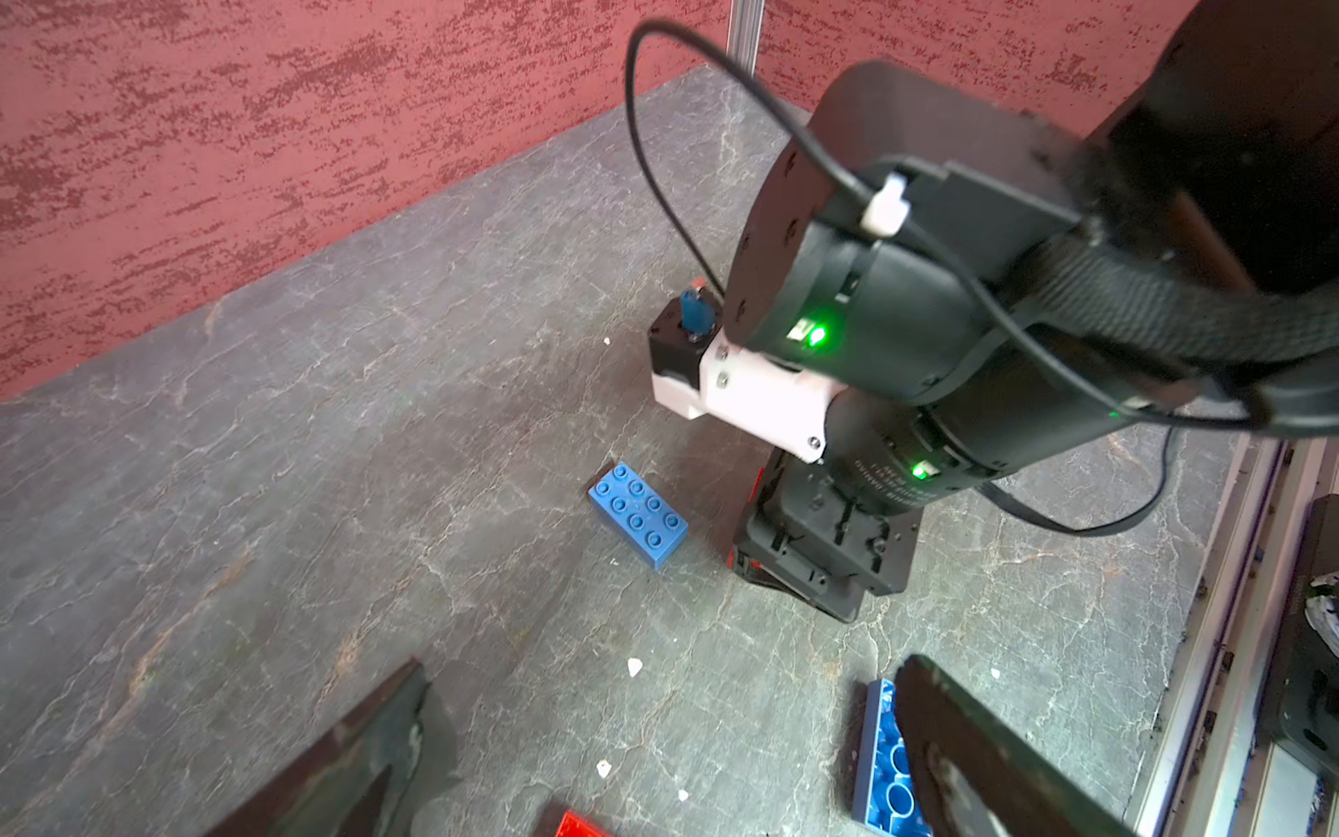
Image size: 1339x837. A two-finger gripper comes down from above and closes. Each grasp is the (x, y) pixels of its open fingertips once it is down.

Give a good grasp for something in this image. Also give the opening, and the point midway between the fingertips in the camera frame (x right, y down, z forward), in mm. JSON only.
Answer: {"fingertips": [[609, 547], [665, 490]], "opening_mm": 53, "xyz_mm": [-18, 66, 319]}

